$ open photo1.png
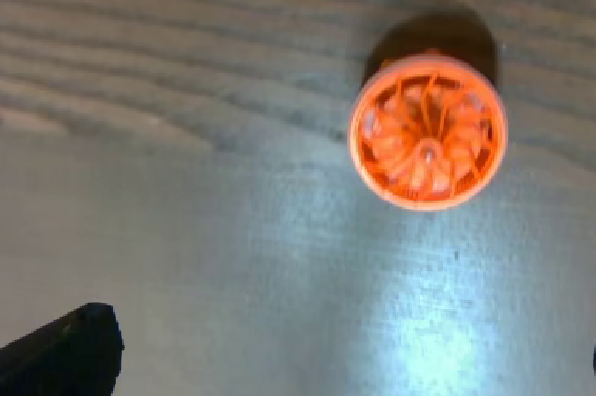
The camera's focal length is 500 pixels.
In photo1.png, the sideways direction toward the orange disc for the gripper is right.
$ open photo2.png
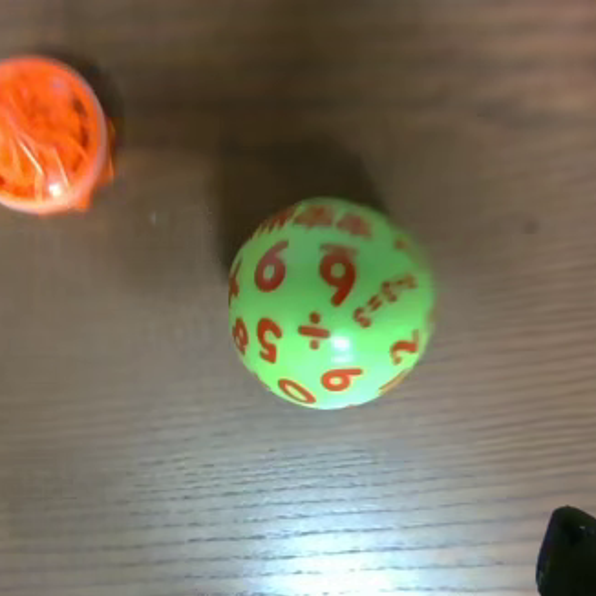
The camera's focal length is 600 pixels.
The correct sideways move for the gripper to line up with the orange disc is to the left.
